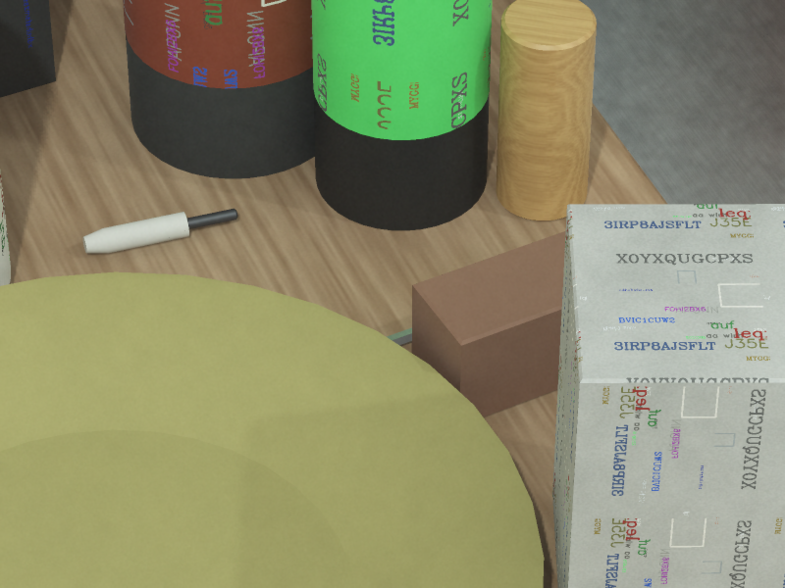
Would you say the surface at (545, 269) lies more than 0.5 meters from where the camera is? yes
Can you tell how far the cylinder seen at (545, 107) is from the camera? 1.040 meters
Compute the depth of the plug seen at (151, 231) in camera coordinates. 1.059 meters
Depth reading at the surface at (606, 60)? 2.145 meters
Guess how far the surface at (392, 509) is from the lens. 0.959 meters
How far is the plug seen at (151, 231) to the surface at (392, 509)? 0.156 meters
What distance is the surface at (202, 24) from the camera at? 1.048 meters
